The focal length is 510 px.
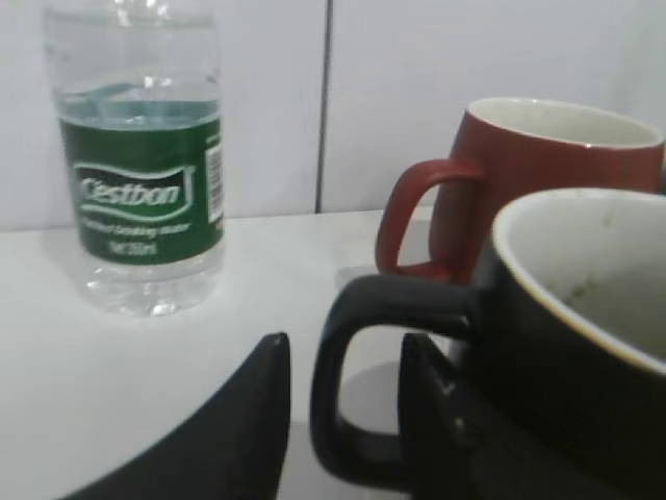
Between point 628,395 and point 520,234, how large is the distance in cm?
5.2

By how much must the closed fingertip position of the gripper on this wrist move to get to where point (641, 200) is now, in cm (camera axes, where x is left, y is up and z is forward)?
(-7.6, 4.0, 1.0)

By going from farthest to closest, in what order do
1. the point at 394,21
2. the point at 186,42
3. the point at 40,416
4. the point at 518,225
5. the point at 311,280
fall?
1. the point at 394,21
2. the point at 311,280
3. the point at 186,42
4. the point at 40,416
5. the point at 518,225

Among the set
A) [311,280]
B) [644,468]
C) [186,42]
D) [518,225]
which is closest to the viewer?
[644,468]

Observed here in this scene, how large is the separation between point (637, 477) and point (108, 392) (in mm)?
156

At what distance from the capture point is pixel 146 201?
0.613 feet

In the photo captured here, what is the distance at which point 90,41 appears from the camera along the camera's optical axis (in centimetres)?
17.2

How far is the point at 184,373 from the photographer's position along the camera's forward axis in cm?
18.4

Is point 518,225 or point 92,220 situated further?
point 92,220

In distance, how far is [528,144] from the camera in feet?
0.628

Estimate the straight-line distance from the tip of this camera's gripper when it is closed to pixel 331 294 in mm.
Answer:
117

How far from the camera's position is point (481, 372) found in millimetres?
99

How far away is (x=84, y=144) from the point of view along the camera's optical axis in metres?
0.179

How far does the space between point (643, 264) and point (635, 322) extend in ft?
0.057

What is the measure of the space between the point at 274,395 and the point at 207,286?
0.137 m

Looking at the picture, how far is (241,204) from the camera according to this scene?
0.302 metres

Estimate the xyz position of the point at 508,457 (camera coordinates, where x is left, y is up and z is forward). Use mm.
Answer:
(-24, -31, 71)

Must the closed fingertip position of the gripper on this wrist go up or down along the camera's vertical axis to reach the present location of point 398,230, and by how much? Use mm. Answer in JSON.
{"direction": "up", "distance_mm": 32}

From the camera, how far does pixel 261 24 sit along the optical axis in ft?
0.854

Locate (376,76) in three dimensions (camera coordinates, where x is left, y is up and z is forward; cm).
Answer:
(-2.4, 8.9, 29.2)

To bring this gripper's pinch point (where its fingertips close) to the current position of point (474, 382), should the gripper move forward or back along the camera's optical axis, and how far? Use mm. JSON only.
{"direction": "back", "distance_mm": 19}

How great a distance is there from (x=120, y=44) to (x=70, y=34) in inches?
0.64

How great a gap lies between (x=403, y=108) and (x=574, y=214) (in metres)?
0.190

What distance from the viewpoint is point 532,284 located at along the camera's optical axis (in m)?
0.087

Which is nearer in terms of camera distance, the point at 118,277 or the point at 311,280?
the point at 118,277

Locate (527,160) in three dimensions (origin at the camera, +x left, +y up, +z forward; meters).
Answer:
(-0.073, 0.027, 0.193)

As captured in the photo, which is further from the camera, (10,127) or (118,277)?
(10,127)
